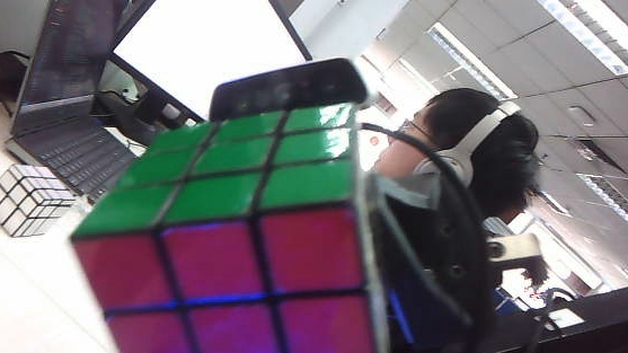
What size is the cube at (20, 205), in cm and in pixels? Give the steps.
Actual size ~ 7.7 cm
Edges: (1, 225), (52, 174)
Size in the image = sqrt((52 - 1)**2 + (225 - 174)**2) = 72 px
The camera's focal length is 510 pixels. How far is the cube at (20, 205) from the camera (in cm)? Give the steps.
Distance = focal length * actual size / size in the image = 510 * 7.7 / 72 = 54.5 cm
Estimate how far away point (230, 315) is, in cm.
10.1
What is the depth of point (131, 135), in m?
1.178
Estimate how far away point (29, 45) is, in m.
0.924
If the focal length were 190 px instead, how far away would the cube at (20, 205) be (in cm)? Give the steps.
Distance = focal length * actual size / size in the image = 190 * 7.7 / 72 = 20.3 cm
